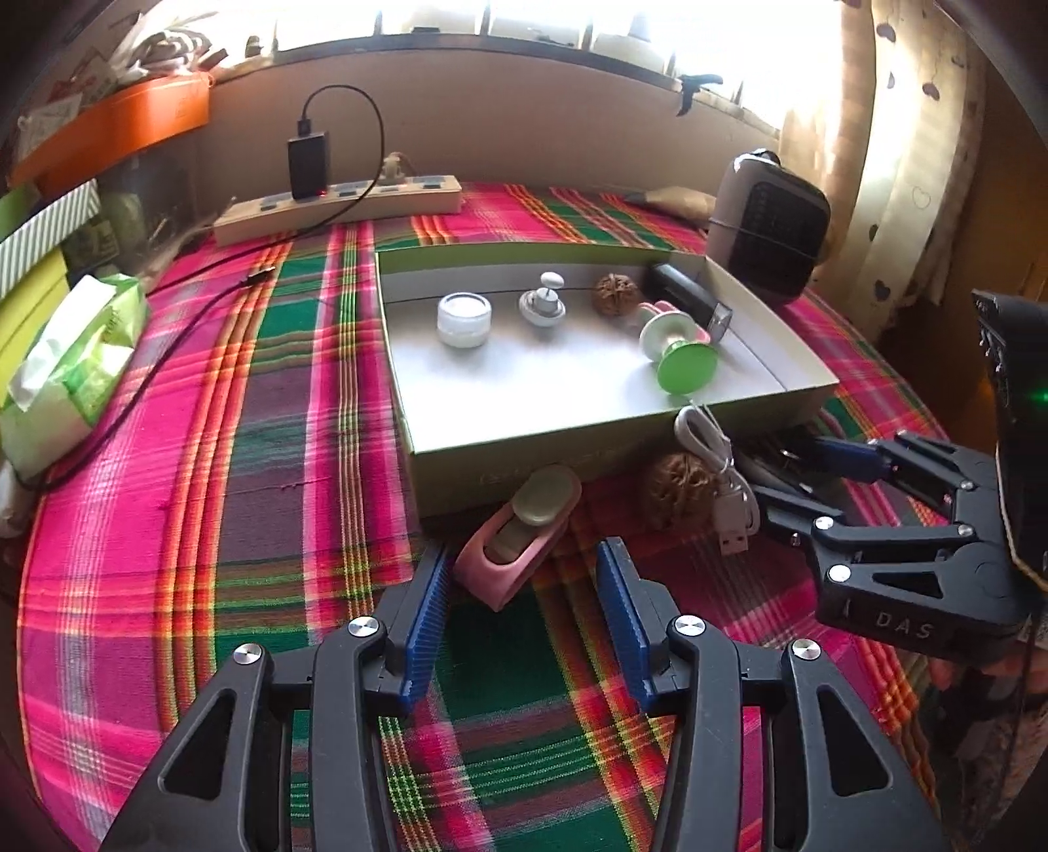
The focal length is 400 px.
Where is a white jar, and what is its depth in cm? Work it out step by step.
Pixel: (464, 318)
Edges: (437, 319), (491, 322)
Apparent size = √((491 - 437)² + (322 - 319)²) = 54 px
Actual size ≈ 2.7 cm
Depth = focal length · actual size / apparent size = 400 · 2.7 / 54 = 20.0 cm
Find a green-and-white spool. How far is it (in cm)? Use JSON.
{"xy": [678, 348], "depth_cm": 17.6}
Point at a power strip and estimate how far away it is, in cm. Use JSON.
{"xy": [341, 207], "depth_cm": 29.8}
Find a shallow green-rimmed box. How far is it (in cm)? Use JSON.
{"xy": [524, 453], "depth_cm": 12.4}
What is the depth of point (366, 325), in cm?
20.2
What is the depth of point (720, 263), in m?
0.298
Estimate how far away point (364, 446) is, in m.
0.152
